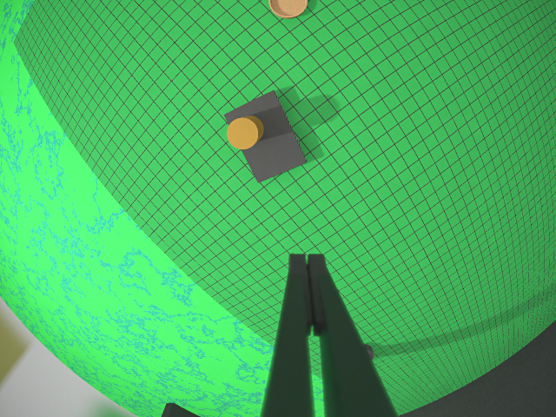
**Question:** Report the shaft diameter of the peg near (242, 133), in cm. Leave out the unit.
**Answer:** 3.8

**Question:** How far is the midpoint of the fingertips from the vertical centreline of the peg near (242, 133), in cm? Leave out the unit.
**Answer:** 7.5

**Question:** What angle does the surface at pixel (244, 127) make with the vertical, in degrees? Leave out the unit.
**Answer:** 90

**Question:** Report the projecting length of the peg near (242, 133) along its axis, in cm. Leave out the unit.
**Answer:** 4.8

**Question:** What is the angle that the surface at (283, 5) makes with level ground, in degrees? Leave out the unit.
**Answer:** 0

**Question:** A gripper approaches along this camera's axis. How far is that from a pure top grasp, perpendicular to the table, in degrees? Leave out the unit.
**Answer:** 24

